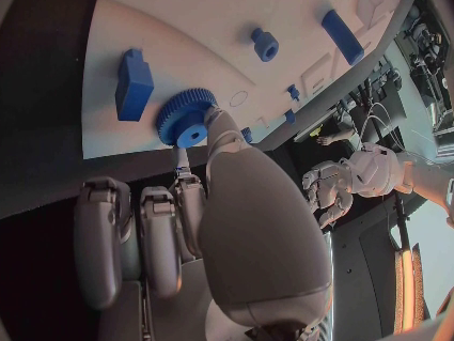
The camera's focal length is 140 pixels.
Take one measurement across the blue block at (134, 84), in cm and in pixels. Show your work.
Actual size ≈ 3.2 cm
Edge pixels: (134, 48), (134, 121)
Size in pixels = 121 − 48 = 73 px
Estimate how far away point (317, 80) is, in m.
0.188
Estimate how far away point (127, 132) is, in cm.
11.0
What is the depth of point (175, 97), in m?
0.105
